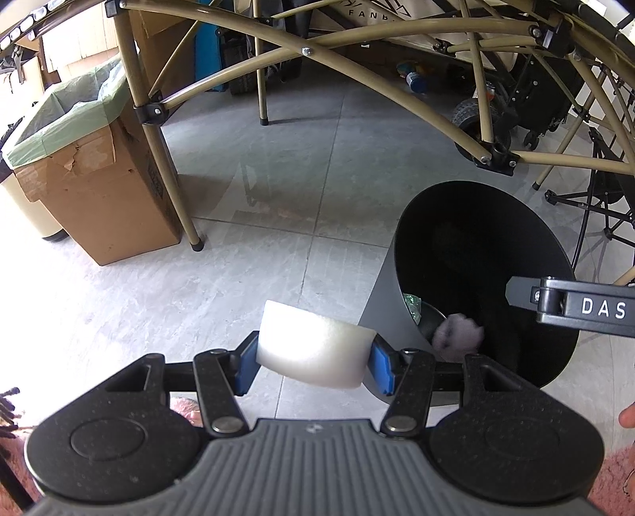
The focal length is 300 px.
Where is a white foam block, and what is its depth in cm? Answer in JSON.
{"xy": [314, 345], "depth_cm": 11.9}
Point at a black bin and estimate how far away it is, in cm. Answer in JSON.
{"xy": [548, 245], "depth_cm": 25.8}
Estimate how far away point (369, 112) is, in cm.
80.6
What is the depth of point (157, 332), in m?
0.46
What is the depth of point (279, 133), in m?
0.73
